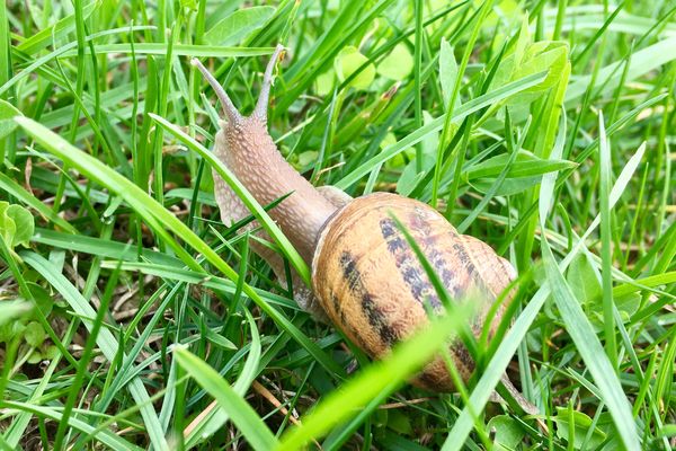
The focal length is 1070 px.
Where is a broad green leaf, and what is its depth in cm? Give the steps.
Pixel: (238, 26)
Edges: (204, 41), (274, 8)
Span in the image = √((274 - 204)² + (41 - 8)²) = 77 px
True span ≈ 1.5 cm
Depth = focal length · true span / span in the image = 1070 · 1.5 / 77 = 20.8 cm
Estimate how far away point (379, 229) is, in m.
0.17
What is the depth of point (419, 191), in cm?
19.3
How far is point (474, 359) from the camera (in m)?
0.16
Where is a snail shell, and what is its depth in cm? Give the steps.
Pixel: (400, 281)
Edges: (319, 238), (499, 321)
Span in the image = √((499 - 319)² + (321 - 238)²) = 198 px
True span ≈ 3.1 cm
Depth = focal length · true span / span in the image = 1070 · 3.1 / 198 = 16.8 cm
